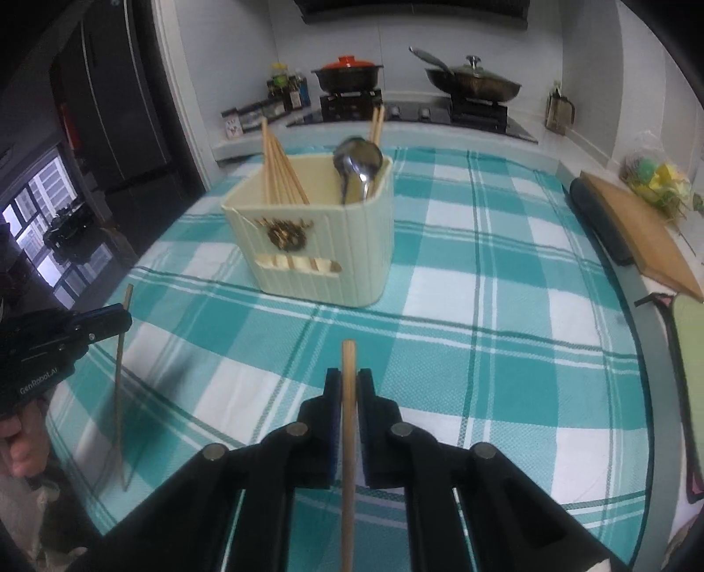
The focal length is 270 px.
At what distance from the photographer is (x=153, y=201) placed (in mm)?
889

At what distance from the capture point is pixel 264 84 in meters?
0.81

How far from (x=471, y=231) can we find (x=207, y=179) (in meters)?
0.81

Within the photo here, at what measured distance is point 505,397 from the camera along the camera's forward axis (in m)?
0.20

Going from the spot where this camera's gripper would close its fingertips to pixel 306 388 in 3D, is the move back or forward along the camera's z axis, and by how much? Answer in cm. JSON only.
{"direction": "forward", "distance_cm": 10.8}

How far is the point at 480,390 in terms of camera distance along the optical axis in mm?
213

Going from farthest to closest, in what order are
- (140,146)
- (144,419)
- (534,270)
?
(140,146) → (534,270) → (144,419)

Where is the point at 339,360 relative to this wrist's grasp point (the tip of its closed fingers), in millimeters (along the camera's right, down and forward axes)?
(-9, 16, 122)

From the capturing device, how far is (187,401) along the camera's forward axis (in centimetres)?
23.5

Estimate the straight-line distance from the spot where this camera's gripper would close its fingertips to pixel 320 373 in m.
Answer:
0.12

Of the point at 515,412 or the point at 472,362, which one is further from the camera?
the point at 472,362

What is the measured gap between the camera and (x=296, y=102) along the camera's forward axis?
903 millimetres

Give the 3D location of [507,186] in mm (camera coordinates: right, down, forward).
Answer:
(320, -235, 435)

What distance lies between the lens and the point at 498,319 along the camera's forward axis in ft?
0.84

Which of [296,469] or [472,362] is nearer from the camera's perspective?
[296,469]

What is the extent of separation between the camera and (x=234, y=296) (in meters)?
0.32

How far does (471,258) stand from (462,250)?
1.9 cm

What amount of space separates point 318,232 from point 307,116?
79.6cm

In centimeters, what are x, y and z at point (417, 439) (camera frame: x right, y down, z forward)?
(1.9, 3.8, 6.7)

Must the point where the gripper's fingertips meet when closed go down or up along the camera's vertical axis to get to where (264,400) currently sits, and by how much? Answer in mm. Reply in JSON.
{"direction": "down", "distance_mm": 52}

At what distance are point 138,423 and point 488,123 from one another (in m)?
1.01

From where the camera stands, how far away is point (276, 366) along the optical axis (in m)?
0.25

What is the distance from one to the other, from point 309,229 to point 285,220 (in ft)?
0.07

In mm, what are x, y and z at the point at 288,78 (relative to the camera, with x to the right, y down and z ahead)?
(-248, -948, 823)

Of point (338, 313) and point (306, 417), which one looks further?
point (338, 313)

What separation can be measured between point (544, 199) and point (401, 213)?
0.31m

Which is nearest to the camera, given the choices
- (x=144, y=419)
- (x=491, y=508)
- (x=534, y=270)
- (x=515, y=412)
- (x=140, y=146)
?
(x=491, y=508)
